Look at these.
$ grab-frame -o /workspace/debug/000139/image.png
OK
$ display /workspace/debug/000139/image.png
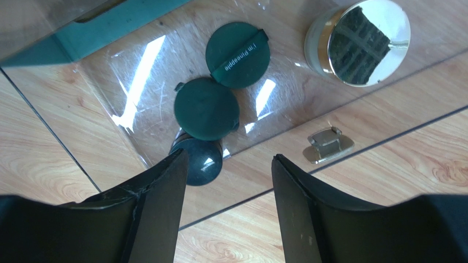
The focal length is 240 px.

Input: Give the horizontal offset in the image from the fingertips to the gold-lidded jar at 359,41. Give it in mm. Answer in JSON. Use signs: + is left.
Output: {"left_mm": -84}
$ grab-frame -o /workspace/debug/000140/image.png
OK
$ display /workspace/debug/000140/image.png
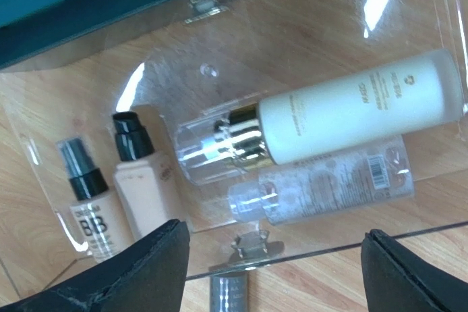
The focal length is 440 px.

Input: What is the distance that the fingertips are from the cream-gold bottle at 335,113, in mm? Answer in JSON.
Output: {"answer_mm": 118}
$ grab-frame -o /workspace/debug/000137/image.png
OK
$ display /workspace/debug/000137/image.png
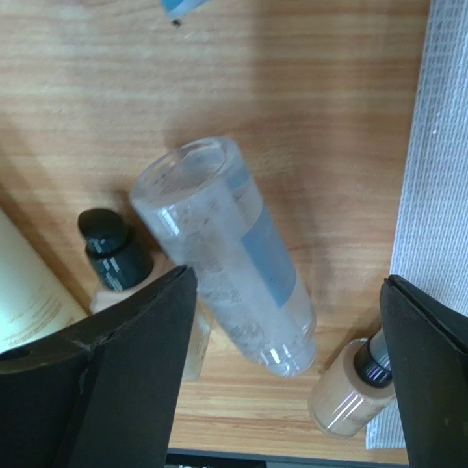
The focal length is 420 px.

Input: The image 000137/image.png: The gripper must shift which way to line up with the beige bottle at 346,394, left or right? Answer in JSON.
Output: {"answer": "right"}
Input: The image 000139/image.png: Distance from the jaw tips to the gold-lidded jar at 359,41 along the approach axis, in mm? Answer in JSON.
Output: {"answer_mm": 59}
